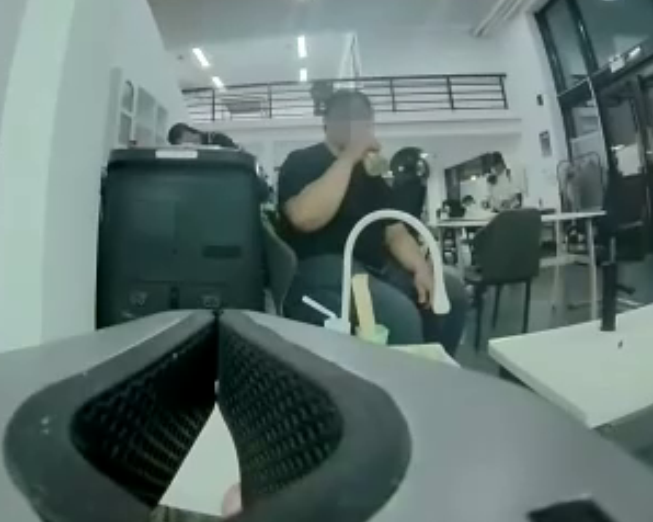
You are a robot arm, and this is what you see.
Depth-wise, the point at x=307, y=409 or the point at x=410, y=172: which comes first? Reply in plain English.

the point at x=307, y=409

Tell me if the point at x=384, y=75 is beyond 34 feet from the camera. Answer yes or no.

No

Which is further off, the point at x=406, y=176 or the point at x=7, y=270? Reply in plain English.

I think the point at x=406, y=176.

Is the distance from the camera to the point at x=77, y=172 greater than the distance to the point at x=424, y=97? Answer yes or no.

No

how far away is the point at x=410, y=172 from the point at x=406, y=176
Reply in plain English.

Estimated: 0.2 feet.

